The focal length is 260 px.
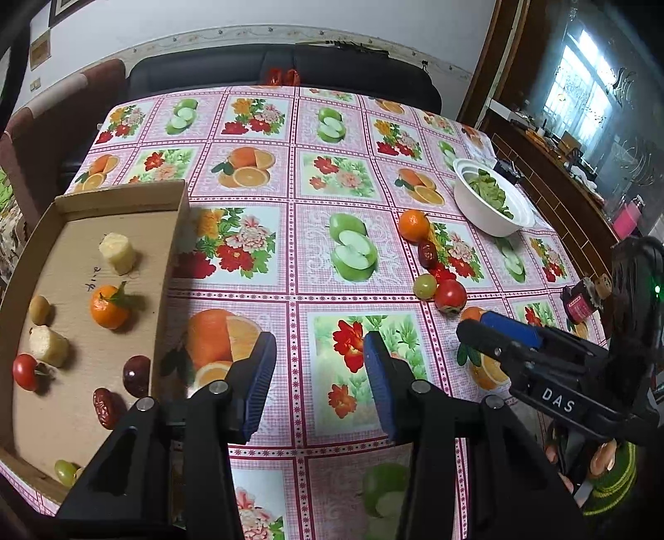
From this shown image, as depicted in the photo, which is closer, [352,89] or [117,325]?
[117,325]

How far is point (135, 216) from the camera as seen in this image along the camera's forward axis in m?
0.227

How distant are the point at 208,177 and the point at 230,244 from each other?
11.6 cm

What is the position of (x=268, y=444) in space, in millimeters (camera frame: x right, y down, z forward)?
(-34, 116, 142)

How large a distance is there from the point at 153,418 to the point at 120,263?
0.180 m

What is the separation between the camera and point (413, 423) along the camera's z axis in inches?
2.56

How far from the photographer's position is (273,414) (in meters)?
0.156

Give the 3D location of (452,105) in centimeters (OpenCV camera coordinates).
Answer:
(89.5, -111.4, 126.8)

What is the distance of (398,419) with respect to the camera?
0.220ft

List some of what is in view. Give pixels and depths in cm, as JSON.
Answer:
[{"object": "counter", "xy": [299, 266], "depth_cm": 23.2}, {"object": "leaf", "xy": [120, 298], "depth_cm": 15.0}]

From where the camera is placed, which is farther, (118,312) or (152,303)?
(152,303)

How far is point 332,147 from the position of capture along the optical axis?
0.355 m

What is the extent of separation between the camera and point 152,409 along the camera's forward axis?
0.061m

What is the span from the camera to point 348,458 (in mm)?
143

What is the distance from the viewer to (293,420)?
15.5 centimetres

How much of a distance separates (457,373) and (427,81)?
162.3 cm

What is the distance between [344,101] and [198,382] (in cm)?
47.9
